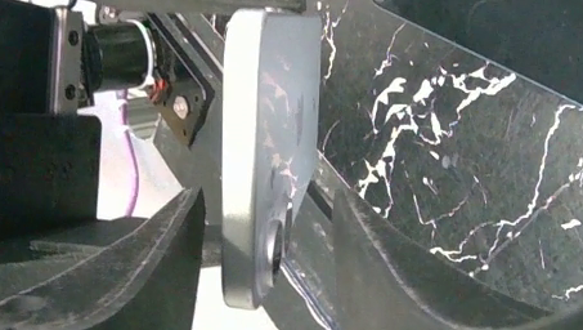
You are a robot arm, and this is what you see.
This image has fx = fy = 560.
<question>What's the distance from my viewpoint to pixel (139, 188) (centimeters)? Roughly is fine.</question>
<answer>60</answer>
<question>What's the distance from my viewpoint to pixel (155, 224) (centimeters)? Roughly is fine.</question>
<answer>11</answer>
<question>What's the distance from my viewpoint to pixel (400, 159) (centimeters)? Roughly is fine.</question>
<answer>33</answer>
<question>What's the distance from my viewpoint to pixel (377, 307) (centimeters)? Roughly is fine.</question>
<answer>8</answer>
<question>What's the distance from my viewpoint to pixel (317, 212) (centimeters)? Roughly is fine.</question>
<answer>40</answer>
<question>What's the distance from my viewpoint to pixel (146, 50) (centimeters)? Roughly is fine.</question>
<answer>50</answer>
